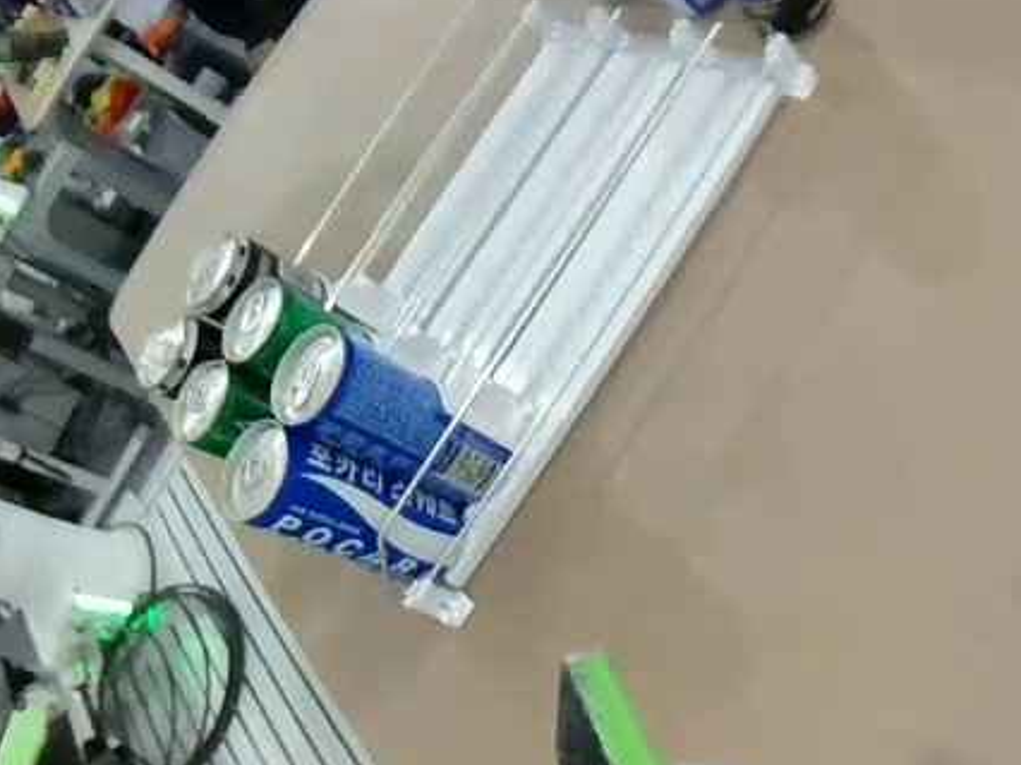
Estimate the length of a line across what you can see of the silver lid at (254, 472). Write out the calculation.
Actual span ≈ 5.0 cm
Edge pixels: (243, 518), (267, 423)
Apparent span = √((267 − 243)² + (518 − 423)²) = 98 px
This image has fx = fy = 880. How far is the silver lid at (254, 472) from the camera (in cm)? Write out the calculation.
Depth = focal length × actual span / apparent span = 880 × 5.0 / 98 = 44.9 cm
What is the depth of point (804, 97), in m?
0.428
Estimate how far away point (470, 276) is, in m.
0.567
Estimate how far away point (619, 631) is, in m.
0.411
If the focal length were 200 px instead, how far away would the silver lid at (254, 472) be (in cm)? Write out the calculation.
Depth = focal length × actual span / apparent span = 200 × 5.0 / 98 = 10.2 cm
